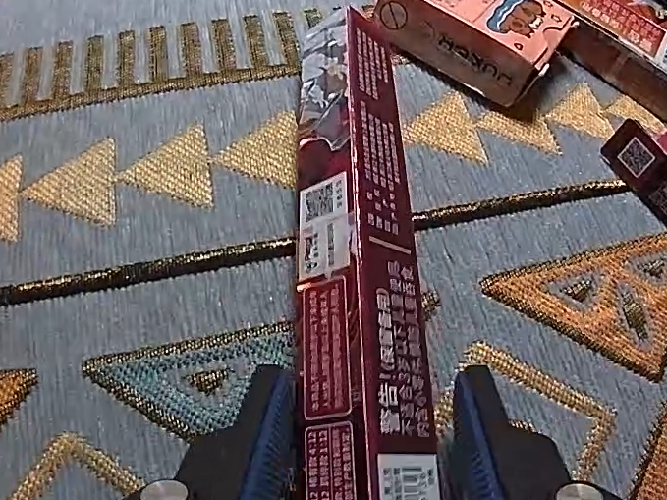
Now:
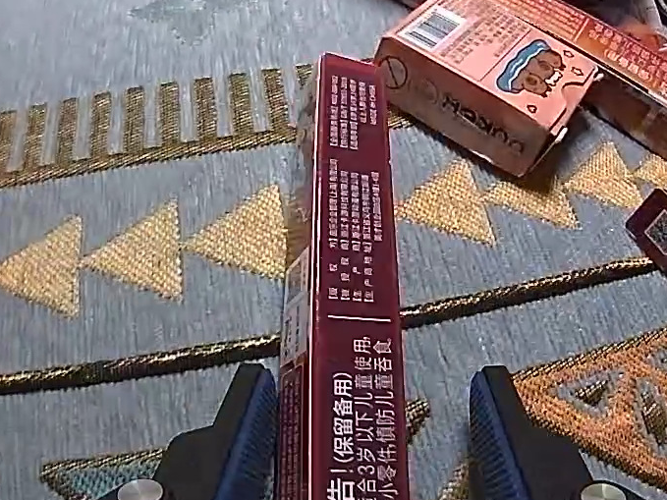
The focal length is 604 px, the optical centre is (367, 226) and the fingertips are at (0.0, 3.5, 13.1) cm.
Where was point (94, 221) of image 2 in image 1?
[126, 142]
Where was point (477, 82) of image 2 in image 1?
[470, 23]
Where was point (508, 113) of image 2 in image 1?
[497, 50]
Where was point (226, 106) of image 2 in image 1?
[243, 43]
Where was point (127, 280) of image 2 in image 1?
[160, 191]
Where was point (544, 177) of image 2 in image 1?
[528, 109]
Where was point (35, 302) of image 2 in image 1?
[72, 214]
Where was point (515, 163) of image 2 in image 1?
[503, 95]
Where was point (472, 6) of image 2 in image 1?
out of view
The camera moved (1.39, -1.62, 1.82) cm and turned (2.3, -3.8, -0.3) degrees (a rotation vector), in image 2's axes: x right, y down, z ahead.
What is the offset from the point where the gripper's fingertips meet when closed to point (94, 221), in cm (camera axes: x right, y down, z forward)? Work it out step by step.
In image 1: (126, 142)
Lens distortion: large, but it has little effect on this depth
With the camera's turn undone = (126, 142) rotated by (-2.3, 3.8, 0.3) degrees = (173, 167)
Disparity in x = 173 - 94 = 79 px
Pixels from centre = 173 - 367 = -194 px
Depth = (focal length · move right - pixels from centre · move ahead) / disparity = (604 · 1.39 - (-194) · 1.82) / 79 = (839.56 - (-353.08)) / 79 = 1192.64 / 79 = 15.1 cm
Right of the camera ≈ -7.3 cm
Down from the camera ≈ -0.1 cm
From the fingertips = (right, down, depth) - fingertips = (-7.3, -0.1, 15.1) - (0.0, 3.5, 13.1) = (-7.3, -3.6, 2.0) cm
Would closing now pinch that exact spot? no
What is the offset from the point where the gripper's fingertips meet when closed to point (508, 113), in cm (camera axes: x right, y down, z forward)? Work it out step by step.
In image 1: (497, 50)
Lens distortion: too large to triangulate
Depth by eye ≈ 15.6 cm
Right of the camera ≈ 3.8 cm
Down from the camera ≈ -3.0 cm
From the fingertips = (right, down, depth) - fingertips = (3.8, -3.0, 15.6) - (0.0, 3.5, 13.1) = (3.8, -6.5, 2.5) cm
Would closing now pinch that exact spot? no
